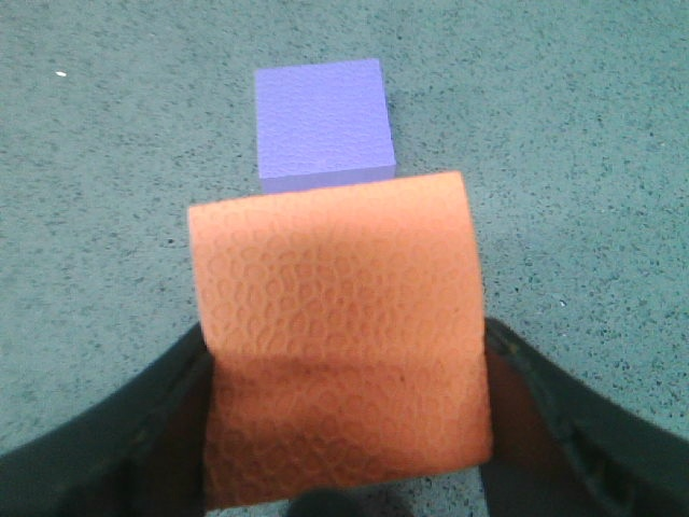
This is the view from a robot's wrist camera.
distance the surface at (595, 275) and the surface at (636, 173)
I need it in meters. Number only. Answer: 0.067
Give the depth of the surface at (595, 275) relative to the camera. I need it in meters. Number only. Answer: 0.270
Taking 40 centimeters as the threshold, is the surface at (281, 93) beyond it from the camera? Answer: no
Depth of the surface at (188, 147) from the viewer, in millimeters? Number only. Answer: 305
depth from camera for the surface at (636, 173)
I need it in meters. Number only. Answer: 0.293
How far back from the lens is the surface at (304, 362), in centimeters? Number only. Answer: 10.3
